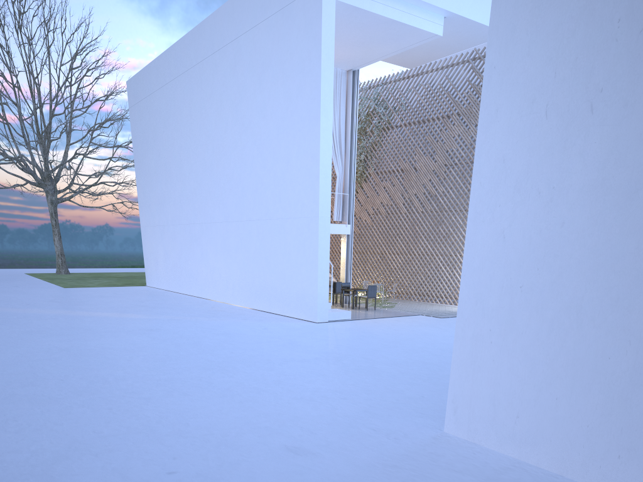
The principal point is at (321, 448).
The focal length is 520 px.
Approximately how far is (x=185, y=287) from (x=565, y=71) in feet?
32.5

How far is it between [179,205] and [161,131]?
1.56 metres

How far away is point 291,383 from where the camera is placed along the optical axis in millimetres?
4116

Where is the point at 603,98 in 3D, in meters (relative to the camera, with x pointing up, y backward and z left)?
(1.39, -2.05, -1.12)

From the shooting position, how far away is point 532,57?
88.3 inches

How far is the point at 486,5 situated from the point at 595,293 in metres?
7.46

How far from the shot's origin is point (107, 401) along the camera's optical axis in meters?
3.55

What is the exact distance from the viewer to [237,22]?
24.7 feet

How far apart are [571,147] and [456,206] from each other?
8201mm

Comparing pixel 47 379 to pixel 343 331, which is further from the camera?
pixel 343 331

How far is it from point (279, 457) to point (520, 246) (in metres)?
1.56

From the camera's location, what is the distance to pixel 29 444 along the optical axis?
2774mm

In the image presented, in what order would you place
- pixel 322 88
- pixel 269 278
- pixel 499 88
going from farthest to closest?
1. pixel 269 278
2. pixel 322 88
3. pixel 499 88

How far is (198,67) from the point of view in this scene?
28.6 feet

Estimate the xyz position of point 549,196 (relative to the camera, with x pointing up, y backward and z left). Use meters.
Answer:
(1.12, -2.30, -1.02)

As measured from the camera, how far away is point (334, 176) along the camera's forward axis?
1163cm

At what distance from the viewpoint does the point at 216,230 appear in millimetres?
9329

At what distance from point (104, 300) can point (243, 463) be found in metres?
8.56

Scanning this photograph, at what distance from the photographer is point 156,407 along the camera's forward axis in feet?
11.3

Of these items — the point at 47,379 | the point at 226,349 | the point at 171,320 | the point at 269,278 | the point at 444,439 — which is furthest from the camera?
the point at 269,278

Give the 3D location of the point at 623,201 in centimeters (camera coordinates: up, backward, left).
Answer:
(99, -206, -121)

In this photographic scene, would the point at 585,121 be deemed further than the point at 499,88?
No
